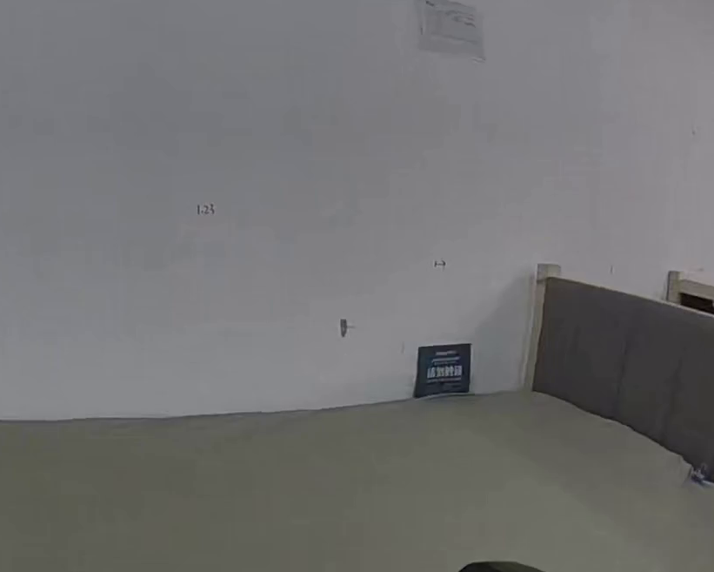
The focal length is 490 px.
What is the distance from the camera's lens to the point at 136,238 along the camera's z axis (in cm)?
99.7

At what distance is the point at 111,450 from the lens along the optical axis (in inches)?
32.20

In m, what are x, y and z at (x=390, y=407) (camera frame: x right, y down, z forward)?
(0.092, 0.291, 1.209)

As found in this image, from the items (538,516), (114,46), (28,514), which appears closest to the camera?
(28,514)

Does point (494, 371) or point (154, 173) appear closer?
point (154, 173)

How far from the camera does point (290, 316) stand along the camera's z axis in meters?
1.170

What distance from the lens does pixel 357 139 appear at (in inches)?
46.71

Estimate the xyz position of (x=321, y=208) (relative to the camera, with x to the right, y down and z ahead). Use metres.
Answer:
(-0.079, -0.182, 1.169)

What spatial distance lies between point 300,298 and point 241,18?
0.676 metres

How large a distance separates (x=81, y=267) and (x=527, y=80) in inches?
52.61

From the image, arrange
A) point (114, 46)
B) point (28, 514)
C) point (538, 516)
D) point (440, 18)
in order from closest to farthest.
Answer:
1. point (28, 514)
2. point (538, 516)
3. point (114, 46)
4. point (440, 18)

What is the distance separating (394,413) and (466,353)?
1.098 ft

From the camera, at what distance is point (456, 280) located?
135.4 cm

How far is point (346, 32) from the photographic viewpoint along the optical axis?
114.5 centimetres

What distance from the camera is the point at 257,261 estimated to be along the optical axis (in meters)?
1.120

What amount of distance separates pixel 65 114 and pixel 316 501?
0.929 meters

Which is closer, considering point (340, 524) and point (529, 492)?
point (340, 524)

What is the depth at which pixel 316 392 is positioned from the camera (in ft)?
4.021

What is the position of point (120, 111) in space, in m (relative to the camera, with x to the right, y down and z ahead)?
(-0.486, -0.395, 0.947)

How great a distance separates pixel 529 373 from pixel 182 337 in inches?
38.94

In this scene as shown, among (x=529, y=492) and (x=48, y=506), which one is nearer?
(x=48, y=506)

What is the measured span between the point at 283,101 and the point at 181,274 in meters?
0.469

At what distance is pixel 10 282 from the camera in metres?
0.886
